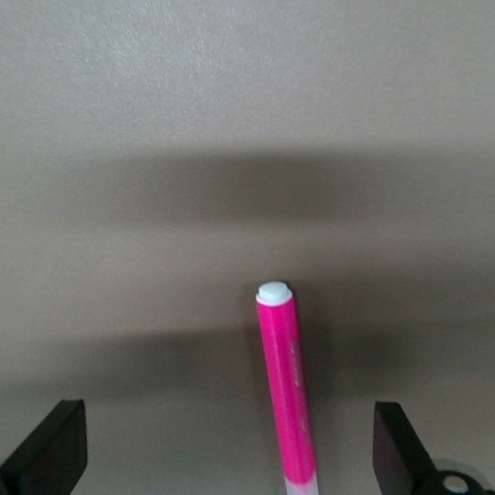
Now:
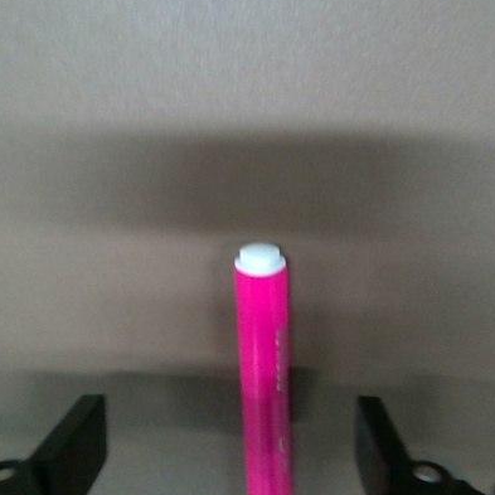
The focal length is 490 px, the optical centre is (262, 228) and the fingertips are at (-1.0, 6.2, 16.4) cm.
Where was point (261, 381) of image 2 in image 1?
[284, 381]
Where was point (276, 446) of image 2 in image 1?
[300, 428]
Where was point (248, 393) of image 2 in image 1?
[276, 395]
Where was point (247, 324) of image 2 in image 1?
[269, 340]
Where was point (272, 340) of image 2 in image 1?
[288, 349]
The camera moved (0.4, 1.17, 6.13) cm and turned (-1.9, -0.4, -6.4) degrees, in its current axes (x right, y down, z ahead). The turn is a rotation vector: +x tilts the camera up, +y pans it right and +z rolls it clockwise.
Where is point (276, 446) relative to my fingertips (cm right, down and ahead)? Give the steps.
Match in image 1: (300, 428)
Lens distortion: small
With the camera's turn undone = (300, 428) rotated by (1.9, 0.4, 6.4) degrees = (282, 413)
Shift in y = 413 - 446 = -33 px
Pixels from centre = 413 - 228 = 185 px
Depth = (focal length * move down - pixels from centre * move ahead) / shift = (490 * 1.17 - 185 * 6.13) / (-33) = (573.3 - 1134.05) / (-33) = -560.75 / (-33) = 17.0 cm
Right of the camera = (x - centre x) * depth / focal length = (276 - 262) * 17.0 / 490 = 0.5 cm
Down from the camera = (y - centre y) * depth / focal length = (446 - 228) * 17.0 / 490 = 7.6 cm
Offset = (right, down, depth) - fingertips = (0.5, 7.6, 17.0) - (-1.0, 6.2, 16.4) = (1.5, 1.4, 0.6) cm
Between the fingers? maybe
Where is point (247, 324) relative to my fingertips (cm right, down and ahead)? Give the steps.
Match in image 1: (269, 340)
Lens distortion: small
With the camera's turn undone = (269, 340) rotated by (1.9, 0.4, 6.4) degrees = (261, 323)
Shift in x = 261 - 247 = 14 px
Pixels from centre = 261 - 262 = -1 px
Depth = (focal length * move right - pixels from centre * move ahead) / shift = (490 * 0.4 - (-1) * 6.13) / 14 = (196 - (-6.13)) / 14 = 202.13 / 14 = 14.4 cm
Right of the camera = (x - centre x) * depth / focal length = (247 - 262) * 14.4 / 490 = -0.4 cm
Down from the camera = (y - centre y) * depth / focal length = (324 - 228) * 14.4 / 490 = 2.8 cm
Offset = (right, down, depth) - fingertips = (-0.4, 2.8, 14.4) - (-1.0, 6.2, 16.4) = (0.6, -3.4, -2.0) cm
Between the fingers? no
